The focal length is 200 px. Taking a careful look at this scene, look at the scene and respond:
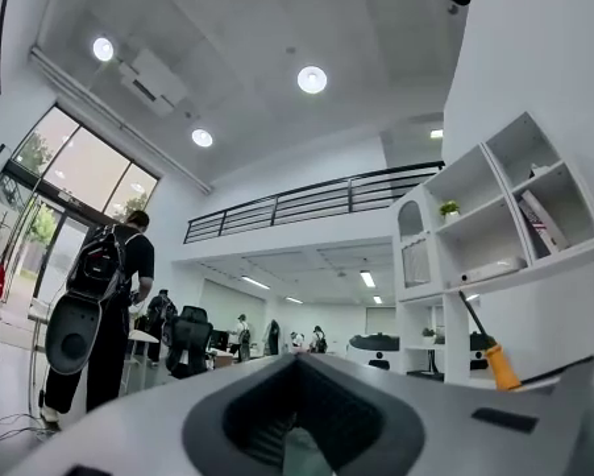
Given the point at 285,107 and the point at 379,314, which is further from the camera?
the point at 379,314

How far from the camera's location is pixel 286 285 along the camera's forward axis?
17.765ft

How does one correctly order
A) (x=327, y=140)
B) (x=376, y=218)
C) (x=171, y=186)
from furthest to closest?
(x=171, y=186) → (x=327, y=140) → (x=376, y=218)

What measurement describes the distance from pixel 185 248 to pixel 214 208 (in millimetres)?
1280

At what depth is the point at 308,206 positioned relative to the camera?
364.3 centimetres

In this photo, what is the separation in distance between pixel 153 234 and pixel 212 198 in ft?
6.127

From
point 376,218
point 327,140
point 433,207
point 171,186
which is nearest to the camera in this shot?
point 433,207

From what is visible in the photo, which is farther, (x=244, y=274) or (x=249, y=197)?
(x=244, y=274)

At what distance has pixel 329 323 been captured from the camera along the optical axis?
5265mm

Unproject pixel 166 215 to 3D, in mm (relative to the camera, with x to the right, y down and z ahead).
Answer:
(-3380, -642, 4646)

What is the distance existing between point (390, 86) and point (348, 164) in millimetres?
1856

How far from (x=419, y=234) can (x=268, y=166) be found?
14.720 feet

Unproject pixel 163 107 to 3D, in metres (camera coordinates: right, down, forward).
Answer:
(-2.938, -3.003, 3.604)

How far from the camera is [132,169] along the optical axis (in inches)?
159.89

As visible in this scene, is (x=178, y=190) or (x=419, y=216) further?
(x=178, y=190)

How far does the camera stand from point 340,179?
354.9cm

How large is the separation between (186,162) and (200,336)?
4.850 m

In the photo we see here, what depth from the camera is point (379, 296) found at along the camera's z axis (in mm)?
4985

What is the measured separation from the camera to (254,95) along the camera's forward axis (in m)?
3.843

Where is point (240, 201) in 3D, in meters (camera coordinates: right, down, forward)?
(-1.357, -0.903, 4.686)

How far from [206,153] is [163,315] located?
170.24 inches

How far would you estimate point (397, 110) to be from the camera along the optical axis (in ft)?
11.593

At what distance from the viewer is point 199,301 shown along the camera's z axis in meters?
5.009
